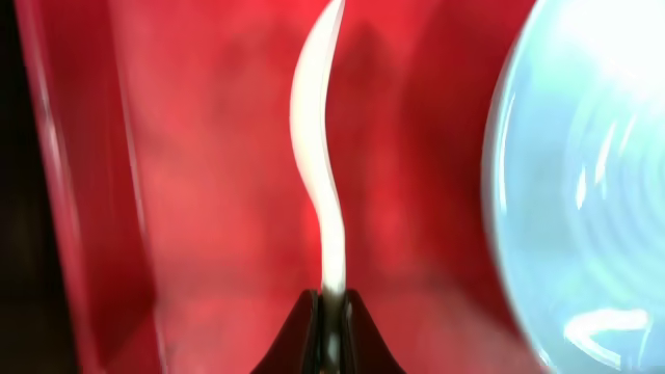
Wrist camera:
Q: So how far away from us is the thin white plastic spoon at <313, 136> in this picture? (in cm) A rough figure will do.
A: 10 centimetres
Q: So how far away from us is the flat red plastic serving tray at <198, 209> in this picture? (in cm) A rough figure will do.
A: 10 centimetres
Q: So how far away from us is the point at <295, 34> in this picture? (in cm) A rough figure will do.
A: 10 centimetres
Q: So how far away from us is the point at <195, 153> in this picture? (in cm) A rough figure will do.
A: 10 centimetres
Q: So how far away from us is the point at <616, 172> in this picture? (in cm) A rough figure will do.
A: 11 centimetres
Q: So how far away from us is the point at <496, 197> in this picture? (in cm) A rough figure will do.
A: 11 centimetres
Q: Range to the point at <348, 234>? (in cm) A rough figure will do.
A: 11 centimetres
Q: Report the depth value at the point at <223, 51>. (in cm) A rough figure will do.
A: 10 centimetres
